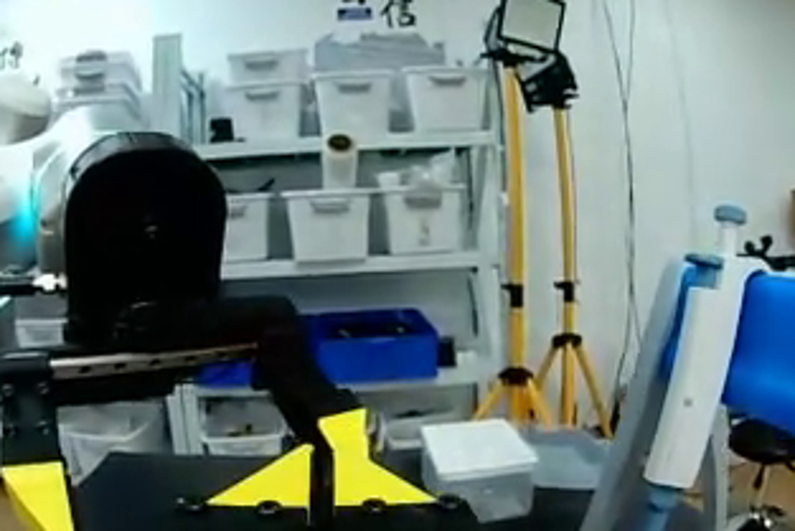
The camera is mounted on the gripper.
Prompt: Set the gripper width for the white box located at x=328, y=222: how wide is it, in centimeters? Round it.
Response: ~25cm

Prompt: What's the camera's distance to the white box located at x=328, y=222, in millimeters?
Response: ~1736mm

